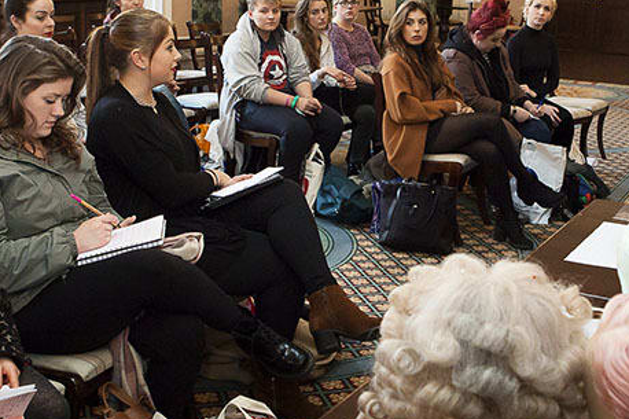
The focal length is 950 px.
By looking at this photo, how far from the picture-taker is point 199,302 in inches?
112

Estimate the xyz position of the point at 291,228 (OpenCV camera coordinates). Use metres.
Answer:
(-0.08, 0.07, 3.53)

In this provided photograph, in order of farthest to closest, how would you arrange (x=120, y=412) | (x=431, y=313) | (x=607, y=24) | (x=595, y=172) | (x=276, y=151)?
(x=607, y=24) > (x=595, y=172) > (x=276, y=151) > (x=120, y=412) > (x=431, y=313)

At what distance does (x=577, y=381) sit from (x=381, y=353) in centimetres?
30

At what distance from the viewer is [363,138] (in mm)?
6477

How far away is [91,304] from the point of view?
2678 millimetres

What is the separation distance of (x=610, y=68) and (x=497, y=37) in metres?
8.75

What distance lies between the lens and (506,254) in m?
5.05

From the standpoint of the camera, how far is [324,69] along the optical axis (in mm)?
6429

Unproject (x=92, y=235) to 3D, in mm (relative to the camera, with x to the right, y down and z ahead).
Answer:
(-649, 74, 2814)

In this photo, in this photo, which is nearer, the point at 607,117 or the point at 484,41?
the point at 484,41

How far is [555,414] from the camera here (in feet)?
4.68

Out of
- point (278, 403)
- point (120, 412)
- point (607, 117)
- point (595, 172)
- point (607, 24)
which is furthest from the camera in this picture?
point (607, 24)

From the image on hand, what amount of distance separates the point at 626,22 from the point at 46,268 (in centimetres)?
1387

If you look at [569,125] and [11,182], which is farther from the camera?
[569,125]

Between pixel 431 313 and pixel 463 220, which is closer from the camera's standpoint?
pixel 431 313

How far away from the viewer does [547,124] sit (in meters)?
6.03

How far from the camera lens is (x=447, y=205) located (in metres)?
4.95

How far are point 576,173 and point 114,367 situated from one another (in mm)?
3860

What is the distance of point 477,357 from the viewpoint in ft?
4.63

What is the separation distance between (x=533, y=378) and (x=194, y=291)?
1.59 metres

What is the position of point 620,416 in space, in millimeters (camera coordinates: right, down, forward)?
(442, 299, 1372)

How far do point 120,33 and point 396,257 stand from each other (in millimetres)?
2134
